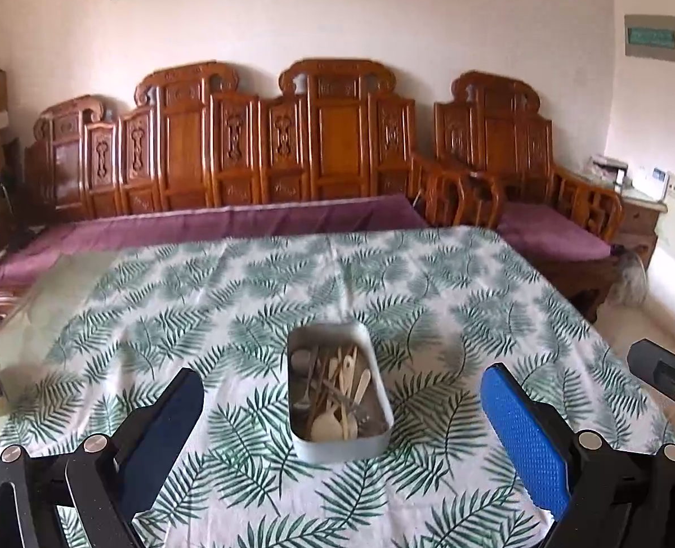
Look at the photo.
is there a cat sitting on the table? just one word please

no

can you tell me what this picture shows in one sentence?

a robot gripper is over a table with a green leaf-print cloth and a metal container of utensils, with carved wooden seats with purple cushions behind it.

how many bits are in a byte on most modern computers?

eight bits

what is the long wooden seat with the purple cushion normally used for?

it's used for people to sit on.

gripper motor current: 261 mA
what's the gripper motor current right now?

261 mA

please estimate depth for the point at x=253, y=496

0.33 meters

